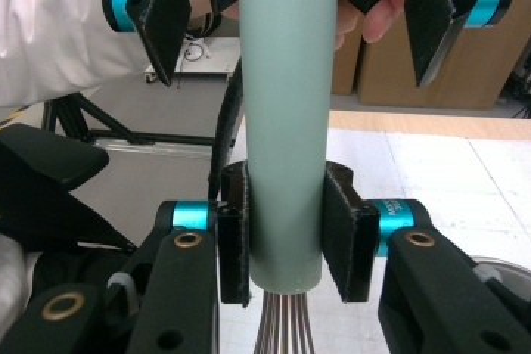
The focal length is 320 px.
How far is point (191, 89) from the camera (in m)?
2.126
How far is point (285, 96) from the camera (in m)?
0.078
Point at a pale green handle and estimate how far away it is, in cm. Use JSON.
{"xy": [286, 25], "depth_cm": 7.3}
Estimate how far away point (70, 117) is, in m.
1.536
